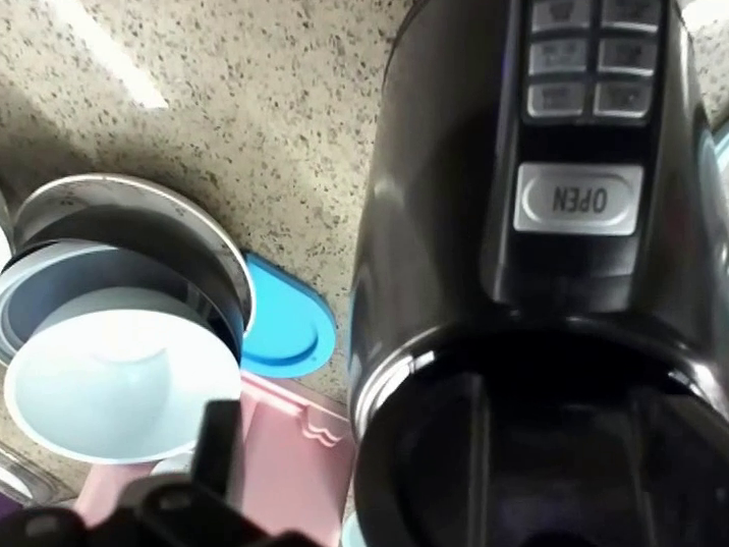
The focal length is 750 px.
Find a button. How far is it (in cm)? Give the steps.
Pixel: (578, 199)
Endpoints: (517, 198), (639, 201)
Size in pixels = √((639 - 517)² + (201 - 198)²) = 122 px
True size ≈ 3.1 cm
Distance = focal length × true size / size in pixels = 750 × 3.1 / 122 = 19.1 cm
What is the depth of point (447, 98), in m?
0.303
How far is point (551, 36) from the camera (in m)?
0.193
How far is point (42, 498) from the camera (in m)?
0.820
